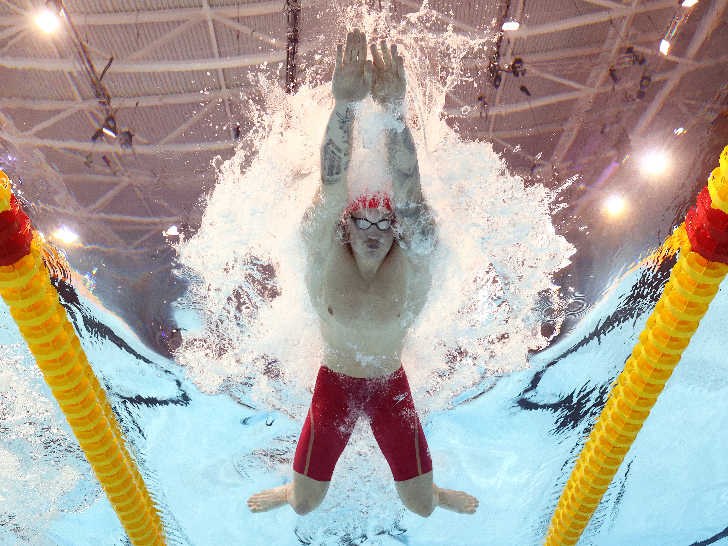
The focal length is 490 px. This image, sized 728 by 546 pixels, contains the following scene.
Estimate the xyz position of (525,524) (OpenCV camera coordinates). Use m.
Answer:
(1.46, 2.28, 4.47)

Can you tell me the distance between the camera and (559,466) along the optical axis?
13.6ft

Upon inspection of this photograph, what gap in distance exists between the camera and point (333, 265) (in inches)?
92.8

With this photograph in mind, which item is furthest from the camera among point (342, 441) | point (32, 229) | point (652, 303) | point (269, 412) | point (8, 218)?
point (269, 412)

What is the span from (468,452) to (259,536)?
92.5 inches

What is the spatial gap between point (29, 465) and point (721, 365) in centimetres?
552

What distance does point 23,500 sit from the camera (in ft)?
13.9

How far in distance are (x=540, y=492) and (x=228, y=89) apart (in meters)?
4.12

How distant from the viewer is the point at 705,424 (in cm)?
409

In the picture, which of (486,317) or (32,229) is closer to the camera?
(32,229)

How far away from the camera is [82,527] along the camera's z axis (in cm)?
456

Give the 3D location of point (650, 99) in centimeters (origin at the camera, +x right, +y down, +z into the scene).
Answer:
(183, -111, 318)

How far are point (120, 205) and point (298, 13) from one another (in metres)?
1.83

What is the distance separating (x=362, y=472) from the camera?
4435 millimetres

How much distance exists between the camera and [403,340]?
273cm

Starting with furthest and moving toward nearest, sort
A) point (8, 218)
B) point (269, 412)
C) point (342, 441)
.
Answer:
point (269, 412), point (342, 441), point (8, 218)

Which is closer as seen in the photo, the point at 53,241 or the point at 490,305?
the point at 53,241

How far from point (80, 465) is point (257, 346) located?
181cm

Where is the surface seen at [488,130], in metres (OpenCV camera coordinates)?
(0.83, -0.96, 3.31)

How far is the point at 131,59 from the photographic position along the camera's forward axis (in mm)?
3115

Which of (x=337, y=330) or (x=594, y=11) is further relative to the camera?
(x=594, y=11)

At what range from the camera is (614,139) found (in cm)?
341

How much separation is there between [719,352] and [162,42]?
4.45 m
